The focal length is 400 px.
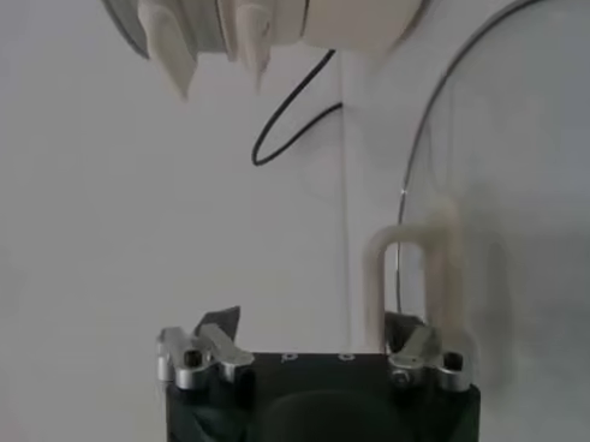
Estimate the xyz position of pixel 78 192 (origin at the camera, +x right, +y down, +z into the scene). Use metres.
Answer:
(-0.292, -0.038, 0.528)

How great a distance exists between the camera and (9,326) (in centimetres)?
48.6

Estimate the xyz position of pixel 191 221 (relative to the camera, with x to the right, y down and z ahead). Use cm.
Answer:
(-14.2, 0.1, 54.4)

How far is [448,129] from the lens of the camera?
263 mm

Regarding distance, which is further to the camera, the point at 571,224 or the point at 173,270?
the point at 173,270

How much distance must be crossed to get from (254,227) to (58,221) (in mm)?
260

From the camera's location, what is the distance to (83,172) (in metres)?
0.534

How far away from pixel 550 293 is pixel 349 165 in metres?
0.417

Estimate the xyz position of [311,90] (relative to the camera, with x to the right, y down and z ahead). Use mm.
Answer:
(26, -200, 611)

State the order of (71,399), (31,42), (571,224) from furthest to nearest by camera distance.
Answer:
(31,42)
(71,399)
(571,224)

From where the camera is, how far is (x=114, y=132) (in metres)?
0.549

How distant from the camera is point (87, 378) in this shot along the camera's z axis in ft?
1.601

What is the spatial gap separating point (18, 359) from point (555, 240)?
22.64 inches

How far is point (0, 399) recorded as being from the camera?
470 mm

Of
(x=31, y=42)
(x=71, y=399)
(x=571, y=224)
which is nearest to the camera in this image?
(x=571, y=224)

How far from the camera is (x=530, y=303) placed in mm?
205

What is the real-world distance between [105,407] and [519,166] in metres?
0.521

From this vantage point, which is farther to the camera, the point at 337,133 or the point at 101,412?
the point at 337,133

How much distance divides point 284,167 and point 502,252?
15.42 inches

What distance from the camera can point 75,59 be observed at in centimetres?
55.7

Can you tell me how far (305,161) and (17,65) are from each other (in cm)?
42.5

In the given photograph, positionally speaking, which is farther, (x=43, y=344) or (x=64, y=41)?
(x=64, y=41)

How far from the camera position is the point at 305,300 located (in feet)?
1.812
